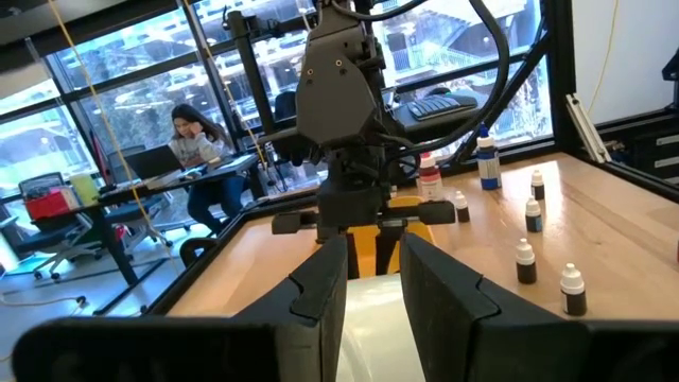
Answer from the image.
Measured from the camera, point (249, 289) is 1.8 feet away.
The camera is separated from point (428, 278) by 0.3 feet.
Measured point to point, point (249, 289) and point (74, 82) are 12.8 feet apart.
